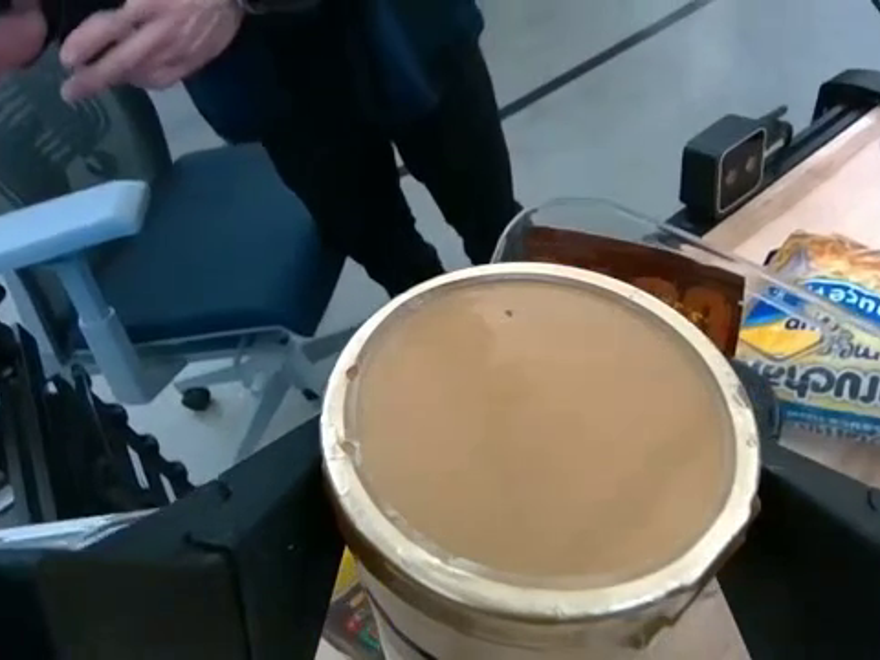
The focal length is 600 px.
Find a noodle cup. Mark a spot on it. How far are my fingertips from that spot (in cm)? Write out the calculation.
Where the fingertips would meet: at (526, 434), depth ≈ 10.9 cm
Noodle cup: at (539, 446), depth ≈ 8.0 cm
Forward = object depth − fingertip depth = 8.0 − 10.9 = -2.9 cm
Right of the fingertips ≈ -0.1 cm
Down from the fingertips ≈ -0.3 cm
Total distance = √(forward² + right² + down²) = √((-2.9)² + (-0.1)² + (-0.3)²) = 2.9 cm
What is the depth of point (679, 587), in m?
0.065
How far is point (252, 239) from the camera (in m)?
1.005
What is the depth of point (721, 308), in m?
0.198
